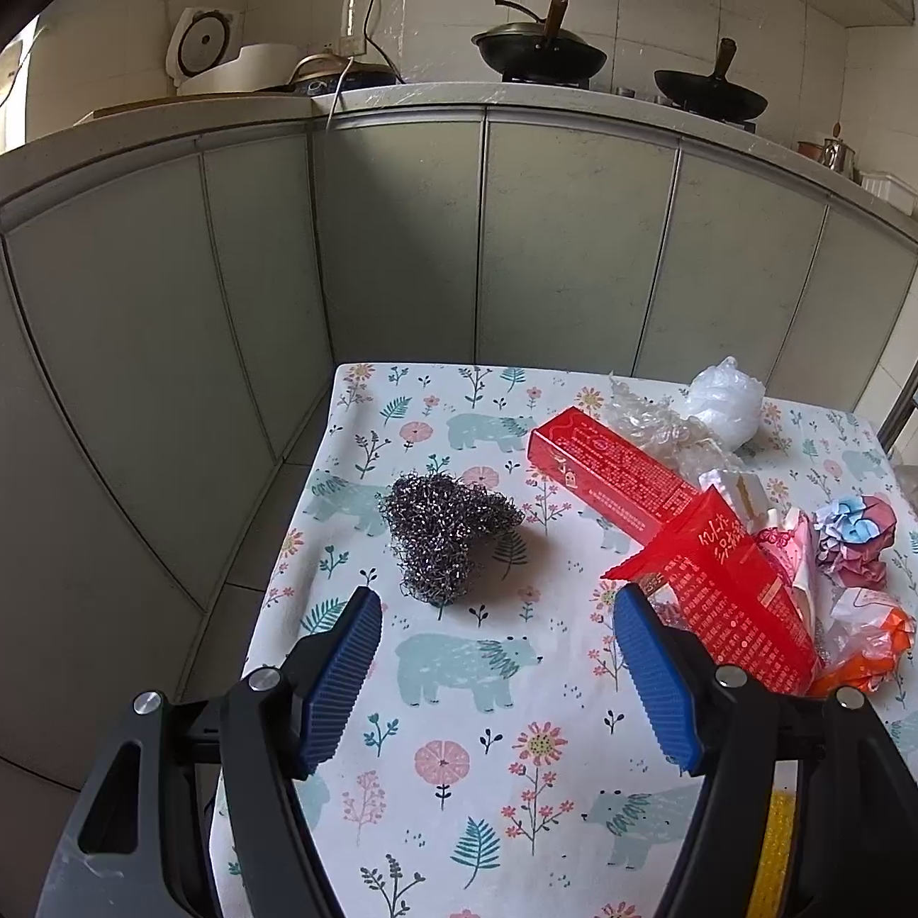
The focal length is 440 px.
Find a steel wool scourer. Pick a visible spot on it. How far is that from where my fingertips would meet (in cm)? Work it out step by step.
Where the fingertips would meet: pixel (499, 596), depth ≈ 13.1 cm
Steel wool scourer: pixel (444, 529), depth ≈ 19.4 cm
Forward = object depth - fingertip depth = 19.4 - 13.1 = 6.3 cm
Right of the fingertips ≈ -2.5 cm
Down from the fingertips ≈ -1.4 cm
Distance = √(forward² + right² + down²) = √(6.3² + (-2.5)² + (-1.4)²) = 6.9 cm
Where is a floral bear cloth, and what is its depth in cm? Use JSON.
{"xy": [476, 745], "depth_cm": 16.2}
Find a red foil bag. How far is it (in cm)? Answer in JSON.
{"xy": [731, 603], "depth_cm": 15.4}
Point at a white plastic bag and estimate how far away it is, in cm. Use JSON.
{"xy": [728, 408], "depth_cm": 27.6}
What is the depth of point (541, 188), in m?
0.746
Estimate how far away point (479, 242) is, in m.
0.841
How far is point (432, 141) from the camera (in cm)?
67.7
